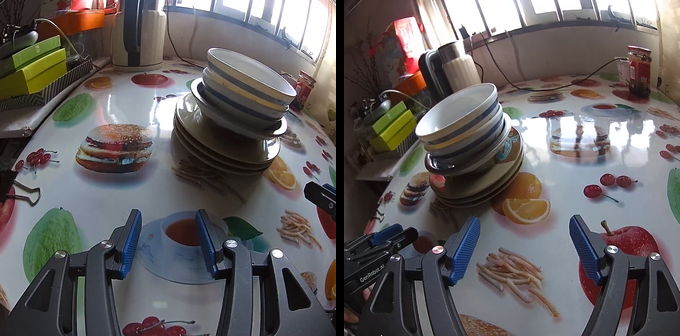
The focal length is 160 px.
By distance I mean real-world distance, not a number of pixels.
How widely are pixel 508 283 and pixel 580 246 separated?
0.082m

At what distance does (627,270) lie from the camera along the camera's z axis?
0.153 ft

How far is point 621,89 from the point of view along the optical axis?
326 mm

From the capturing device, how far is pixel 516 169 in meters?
0.193

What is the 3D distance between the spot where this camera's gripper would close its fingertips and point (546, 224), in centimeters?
3.6

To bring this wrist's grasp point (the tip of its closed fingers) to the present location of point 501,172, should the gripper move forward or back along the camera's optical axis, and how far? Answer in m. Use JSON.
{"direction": "forward", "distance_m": 0.050}

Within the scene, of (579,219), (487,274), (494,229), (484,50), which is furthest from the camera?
(484,50)

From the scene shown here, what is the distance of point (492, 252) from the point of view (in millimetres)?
145

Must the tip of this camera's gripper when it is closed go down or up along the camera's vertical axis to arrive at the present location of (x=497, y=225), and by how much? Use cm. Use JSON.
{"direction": "down", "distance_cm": 2.0}

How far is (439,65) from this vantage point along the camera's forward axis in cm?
34.9

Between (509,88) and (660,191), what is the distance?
0.541 metres

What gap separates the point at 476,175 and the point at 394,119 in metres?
0.485

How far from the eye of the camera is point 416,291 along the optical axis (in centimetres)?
12.5

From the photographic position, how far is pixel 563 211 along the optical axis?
0.504ft

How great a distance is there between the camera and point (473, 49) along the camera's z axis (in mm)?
508

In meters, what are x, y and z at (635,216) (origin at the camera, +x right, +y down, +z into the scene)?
(0.124, 0.048, 0.119)

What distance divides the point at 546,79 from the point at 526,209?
520 millimetres

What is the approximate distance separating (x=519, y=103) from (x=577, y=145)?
0.230m

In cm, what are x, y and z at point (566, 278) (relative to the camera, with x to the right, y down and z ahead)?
(4.5, 9.5, 10.6)

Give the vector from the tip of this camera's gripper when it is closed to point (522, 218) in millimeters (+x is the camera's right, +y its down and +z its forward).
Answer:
(0, 11, 37)

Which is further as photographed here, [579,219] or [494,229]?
[494,229]

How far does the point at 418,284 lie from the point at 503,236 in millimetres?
134

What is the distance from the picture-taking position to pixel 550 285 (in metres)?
0.106

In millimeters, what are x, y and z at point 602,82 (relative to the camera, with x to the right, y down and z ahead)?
(277, -274, 386)

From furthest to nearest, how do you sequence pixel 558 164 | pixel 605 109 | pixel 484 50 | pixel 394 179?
pixel 484 50
pixel 394 179
pixel 605 109
pixel 558 164

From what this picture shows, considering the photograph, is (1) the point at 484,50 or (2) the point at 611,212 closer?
(2) the point at 611,212

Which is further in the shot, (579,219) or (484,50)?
(484,50)
